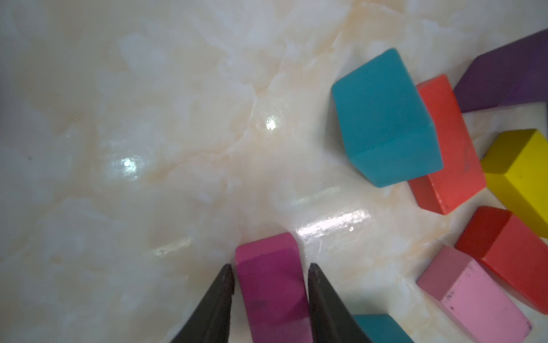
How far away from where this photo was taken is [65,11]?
81 millimetres

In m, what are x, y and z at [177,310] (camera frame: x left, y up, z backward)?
(0.046, -0.066, -0.095)

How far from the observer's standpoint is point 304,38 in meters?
0.10

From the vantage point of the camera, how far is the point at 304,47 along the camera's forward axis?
96 millimetres

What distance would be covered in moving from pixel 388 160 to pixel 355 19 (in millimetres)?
71

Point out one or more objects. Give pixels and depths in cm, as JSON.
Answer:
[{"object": "magenta block", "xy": [271, 287], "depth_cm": 8.4}, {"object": "worktop", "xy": [148, 118], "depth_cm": 8.8}, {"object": "teal wedge", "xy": [382, 118], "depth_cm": 7.6}]

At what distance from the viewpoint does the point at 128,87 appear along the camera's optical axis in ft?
0.28

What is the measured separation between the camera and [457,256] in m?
0.10

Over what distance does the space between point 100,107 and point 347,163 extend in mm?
120

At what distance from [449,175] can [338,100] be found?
0.07 meters

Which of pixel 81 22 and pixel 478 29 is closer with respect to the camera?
pixel 81 22

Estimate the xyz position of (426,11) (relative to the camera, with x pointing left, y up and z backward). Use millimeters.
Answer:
(-84, 79, -104)

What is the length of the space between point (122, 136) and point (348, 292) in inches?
5.38

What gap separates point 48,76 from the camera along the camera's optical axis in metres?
0.08

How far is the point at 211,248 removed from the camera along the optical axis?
3.75 inches

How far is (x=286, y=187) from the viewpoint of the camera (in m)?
0.10

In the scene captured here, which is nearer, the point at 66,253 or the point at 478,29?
the point at 66,253
